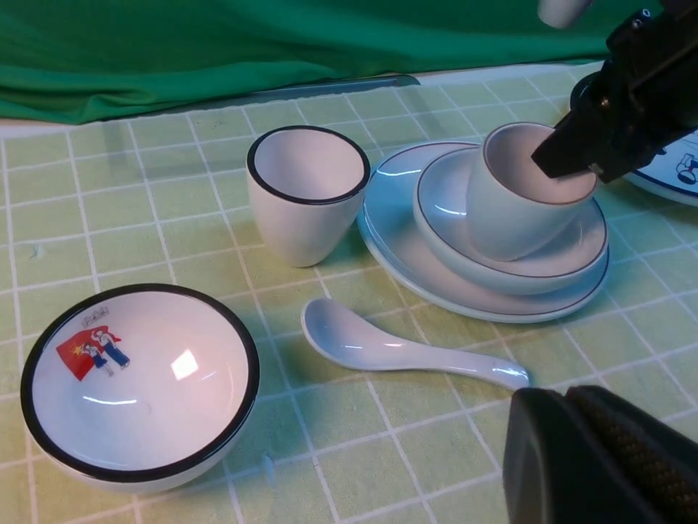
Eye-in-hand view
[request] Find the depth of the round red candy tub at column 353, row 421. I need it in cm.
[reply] not in frame
[request] Locate a spoon with one point.
[reply] column 395, row 354
